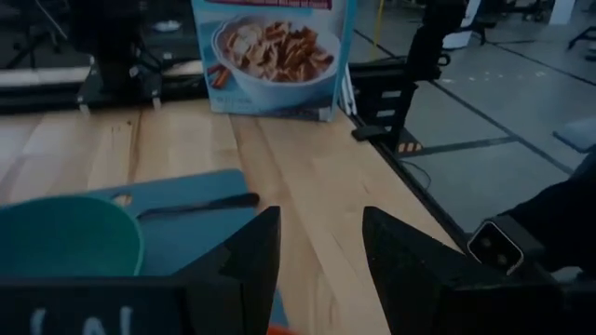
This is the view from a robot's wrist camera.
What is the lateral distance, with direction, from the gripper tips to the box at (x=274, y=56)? 49 millimeters to the left
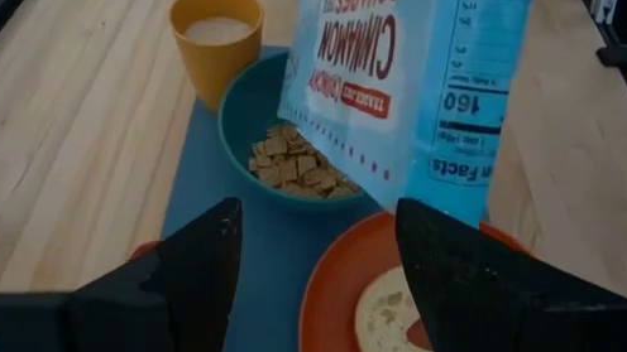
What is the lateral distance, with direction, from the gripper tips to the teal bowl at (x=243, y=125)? 51 millimeters to the left
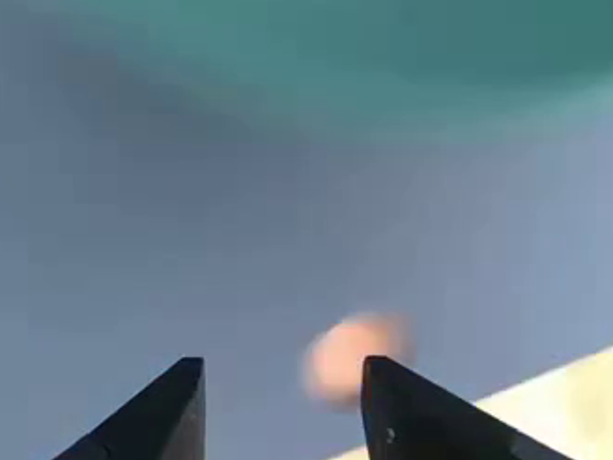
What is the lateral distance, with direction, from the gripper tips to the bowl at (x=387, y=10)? 24 millimeters to the right
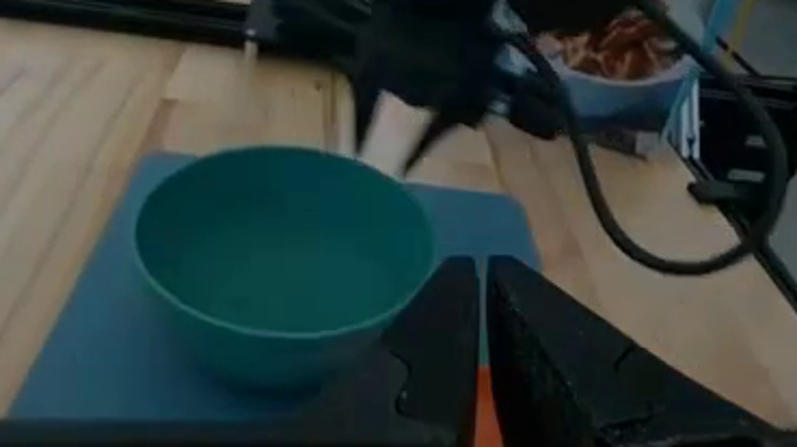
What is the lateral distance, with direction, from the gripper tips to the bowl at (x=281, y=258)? 97 millimeters to the left
